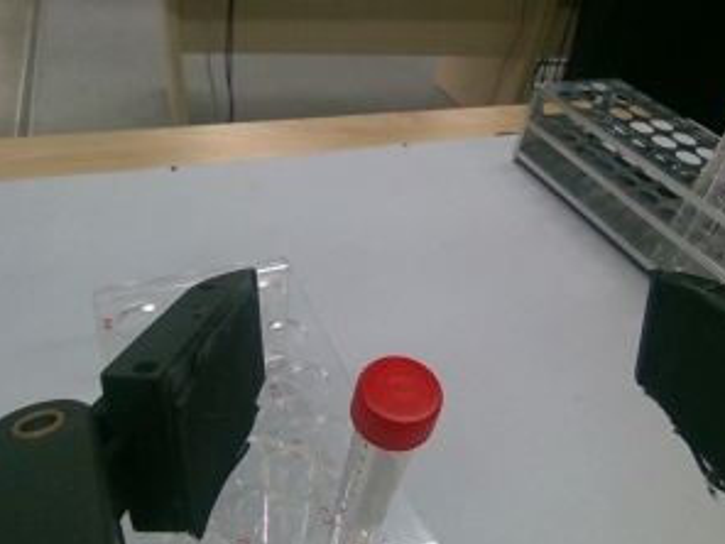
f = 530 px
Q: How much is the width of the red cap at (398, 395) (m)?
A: 0.019 m
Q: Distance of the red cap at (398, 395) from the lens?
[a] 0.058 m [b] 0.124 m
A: [b]
